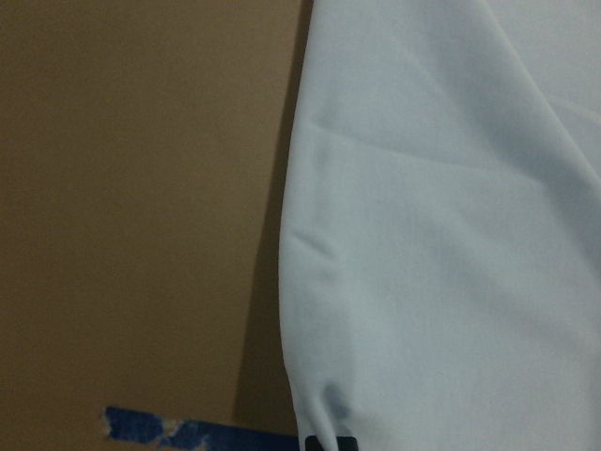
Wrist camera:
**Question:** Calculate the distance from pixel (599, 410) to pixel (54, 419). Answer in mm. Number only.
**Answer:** 240

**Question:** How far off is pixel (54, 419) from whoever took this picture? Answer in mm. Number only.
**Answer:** 141

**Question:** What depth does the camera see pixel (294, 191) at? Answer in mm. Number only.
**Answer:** 174

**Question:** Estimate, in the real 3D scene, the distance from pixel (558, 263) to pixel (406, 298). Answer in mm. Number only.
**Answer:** 88

